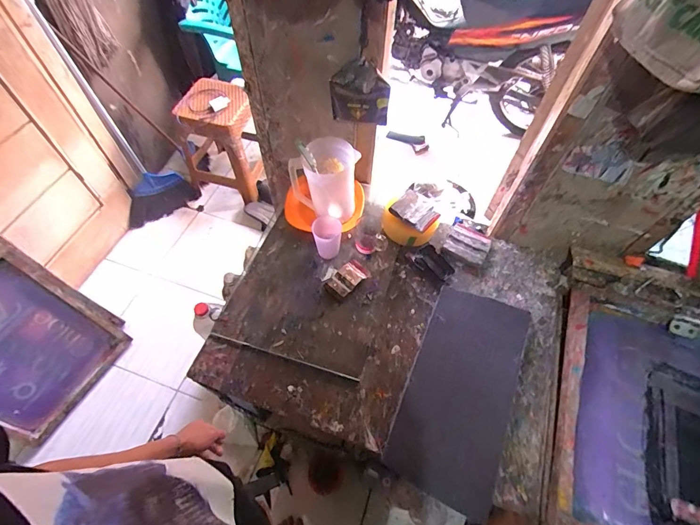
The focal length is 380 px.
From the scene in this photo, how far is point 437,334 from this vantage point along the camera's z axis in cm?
91.3

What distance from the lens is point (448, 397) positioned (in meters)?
0.857

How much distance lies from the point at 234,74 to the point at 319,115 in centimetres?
156.2

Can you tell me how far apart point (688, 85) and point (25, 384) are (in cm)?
204.1

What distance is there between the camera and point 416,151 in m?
2.388

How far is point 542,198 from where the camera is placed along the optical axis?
3.318ft

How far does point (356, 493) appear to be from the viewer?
1297 mm

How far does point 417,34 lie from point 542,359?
1969 mm

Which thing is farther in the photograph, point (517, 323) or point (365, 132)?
point (365, 132)

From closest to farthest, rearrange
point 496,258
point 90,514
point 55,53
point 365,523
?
point 90,514 < point 496,258 < point 365,523 < point 55,53

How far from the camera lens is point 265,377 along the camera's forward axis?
882 mm

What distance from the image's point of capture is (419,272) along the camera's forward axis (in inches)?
40.51

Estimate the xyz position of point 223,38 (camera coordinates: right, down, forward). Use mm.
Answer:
(-677, -1200, 2021)

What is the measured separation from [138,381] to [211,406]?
36.3 cm

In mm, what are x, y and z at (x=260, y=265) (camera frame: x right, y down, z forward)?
(-250, 9, 1057)

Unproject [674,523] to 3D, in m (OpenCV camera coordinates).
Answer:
(0.637, 0.512, 0.736)

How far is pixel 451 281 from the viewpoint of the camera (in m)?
1.003

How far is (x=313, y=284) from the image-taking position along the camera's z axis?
39.81 inches

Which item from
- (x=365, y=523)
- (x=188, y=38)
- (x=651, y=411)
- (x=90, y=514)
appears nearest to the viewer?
(x=90, y=514)

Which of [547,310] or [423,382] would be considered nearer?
[423,382]

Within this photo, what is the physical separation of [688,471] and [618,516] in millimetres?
193

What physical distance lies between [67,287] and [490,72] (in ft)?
7.561

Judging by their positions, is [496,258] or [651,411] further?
[496,258]
